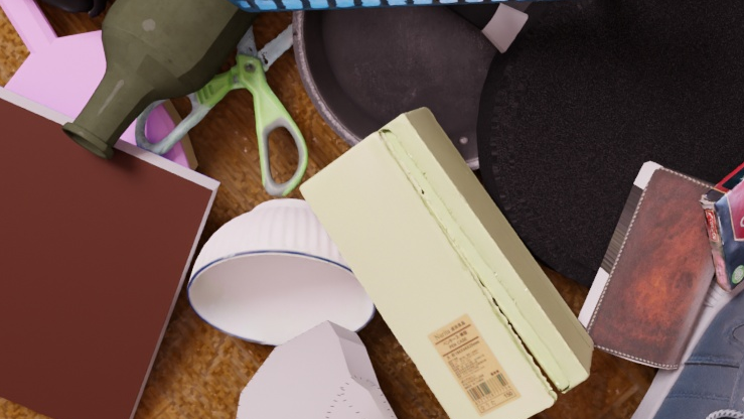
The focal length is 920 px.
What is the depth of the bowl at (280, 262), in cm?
59.8
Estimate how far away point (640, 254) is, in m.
0.58
